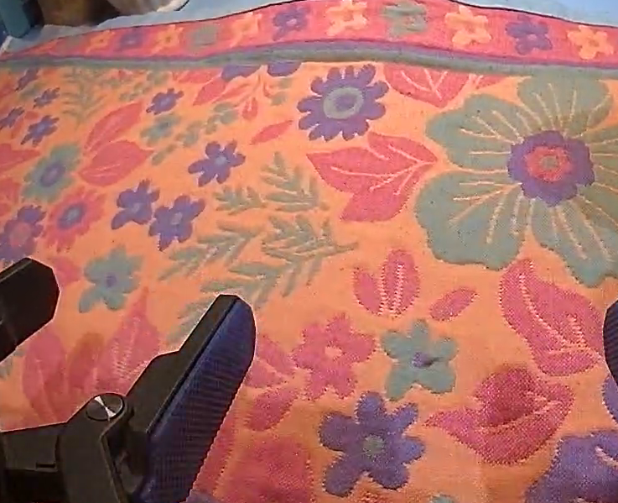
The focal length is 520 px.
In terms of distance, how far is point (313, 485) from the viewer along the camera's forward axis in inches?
5.89

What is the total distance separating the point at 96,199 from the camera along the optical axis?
0.261 m

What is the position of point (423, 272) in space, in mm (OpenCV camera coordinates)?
(43, 8, 191)

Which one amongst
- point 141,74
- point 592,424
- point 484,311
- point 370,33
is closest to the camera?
point 592,424

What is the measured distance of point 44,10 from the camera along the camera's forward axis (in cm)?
47.7

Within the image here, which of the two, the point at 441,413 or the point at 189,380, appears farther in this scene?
the point at 441,413

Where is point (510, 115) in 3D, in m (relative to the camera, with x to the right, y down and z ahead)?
(0.098, -0.066, 0.233)

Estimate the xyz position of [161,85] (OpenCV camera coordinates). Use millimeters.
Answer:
(-103, -106, 325)

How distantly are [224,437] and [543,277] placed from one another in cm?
12.7

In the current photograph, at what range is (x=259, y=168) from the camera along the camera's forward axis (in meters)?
0.249

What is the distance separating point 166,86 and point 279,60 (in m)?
0.082

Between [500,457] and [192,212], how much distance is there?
0.168 m

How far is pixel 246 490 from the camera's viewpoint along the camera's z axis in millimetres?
152

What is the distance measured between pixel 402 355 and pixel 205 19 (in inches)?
11.72

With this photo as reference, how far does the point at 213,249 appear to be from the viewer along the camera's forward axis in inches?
8.71

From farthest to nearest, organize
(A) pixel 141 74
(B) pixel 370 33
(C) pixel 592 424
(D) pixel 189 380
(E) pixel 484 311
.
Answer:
(A) pixel 141 74 → (B) pixel 370 33 → (E) pixel 484 311 → (C) pixel 592 424 → (D) pixel 189 380

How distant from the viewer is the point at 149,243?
233mm

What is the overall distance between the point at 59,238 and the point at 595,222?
25.3cm

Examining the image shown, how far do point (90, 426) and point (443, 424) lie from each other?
10.9 cm

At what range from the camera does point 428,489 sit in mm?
140

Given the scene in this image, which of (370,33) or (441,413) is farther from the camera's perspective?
(370,33)

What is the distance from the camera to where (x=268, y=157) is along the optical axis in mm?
253

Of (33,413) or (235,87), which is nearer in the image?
(33,413)
